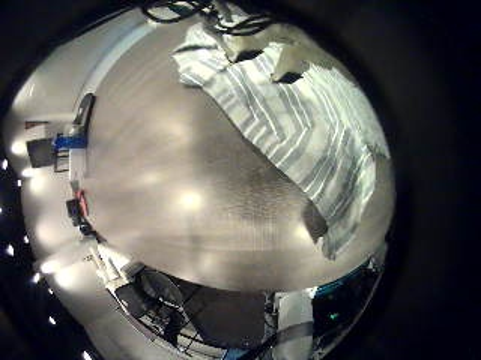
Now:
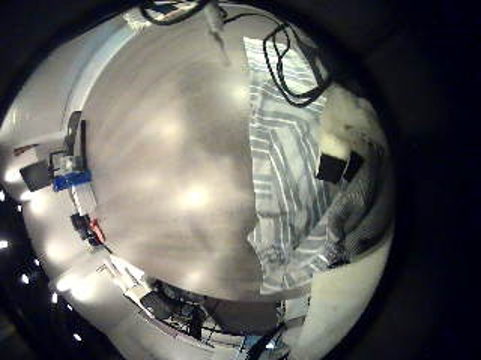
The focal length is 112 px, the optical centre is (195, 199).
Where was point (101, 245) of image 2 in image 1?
[91, 234]
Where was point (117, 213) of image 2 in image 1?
[99, 170]
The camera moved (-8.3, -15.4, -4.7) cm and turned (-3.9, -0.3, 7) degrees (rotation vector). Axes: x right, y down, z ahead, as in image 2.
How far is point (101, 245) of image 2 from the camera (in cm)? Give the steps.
Match in image 1: (91, 234)
Lens distortion: too large to triangulate
Estimated depth ~ 330.9 cm
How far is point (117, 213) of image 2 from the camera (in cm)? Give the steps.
Match in image 1: (99, 170)
Lens distortion: too large to triangulate
Estimated depth ~ 40.8 cm
